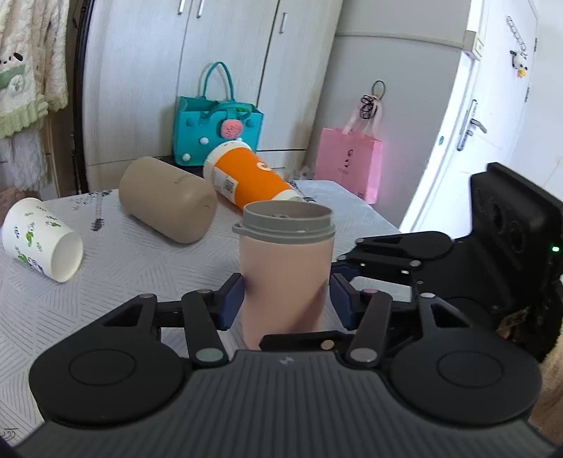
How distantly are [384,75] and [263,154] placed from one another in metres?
0.652

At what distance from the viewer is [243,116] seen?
806 mm

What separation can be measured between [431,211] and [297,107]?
0.771 m

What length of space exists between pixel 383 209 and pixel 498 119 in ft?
2.547

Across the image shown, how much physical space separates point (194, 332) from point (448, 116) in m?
0.961

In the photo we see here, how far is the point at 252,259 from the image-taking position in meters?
0.140

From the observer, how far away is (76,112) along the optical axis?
0.635 meters

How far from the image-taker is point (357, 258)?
0.198m

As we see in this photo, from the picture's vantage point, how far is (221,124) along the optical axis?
0.788 meters

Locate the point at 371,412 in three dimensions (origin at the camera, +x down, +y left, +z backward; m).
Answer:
(0.038, -0.017, -0.039)

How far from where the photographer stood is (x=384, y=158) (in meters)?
0.959

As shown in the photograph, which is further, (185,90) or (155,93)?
(185,90)

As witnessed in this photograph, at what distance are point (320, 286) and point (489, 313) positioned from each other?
0.107 m

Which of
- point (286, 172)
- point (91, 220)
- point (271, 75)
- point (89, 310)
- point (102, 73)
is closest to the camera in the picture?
point (89, 310)

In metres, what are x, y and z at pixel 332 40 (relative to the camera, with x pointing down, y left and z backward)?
(-0.860, -0.235, -1.053)

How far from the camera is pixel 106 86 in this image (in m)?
0.650

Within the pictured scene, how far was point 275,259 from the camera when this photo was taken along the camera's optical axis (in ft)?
0.442

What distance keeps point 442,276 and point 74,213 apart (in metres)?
0.404

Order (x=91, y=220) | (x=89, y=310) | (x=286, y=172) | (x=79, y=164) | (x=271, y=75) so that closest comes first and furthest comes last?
(x=89, y=310)
(x=91, y=220)
(x=79, y=164)
(x=271, y=75)
(x=286, y=172)

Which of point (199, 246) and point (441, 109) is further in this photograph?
point (441, 109)

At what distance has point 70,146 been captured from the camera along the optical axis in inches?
32.80

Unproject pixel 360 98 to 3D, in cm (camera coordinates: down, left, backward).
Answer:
(-51.8, -33.0, -102.9)

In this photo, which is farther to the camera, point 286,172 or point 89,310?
point 286,172
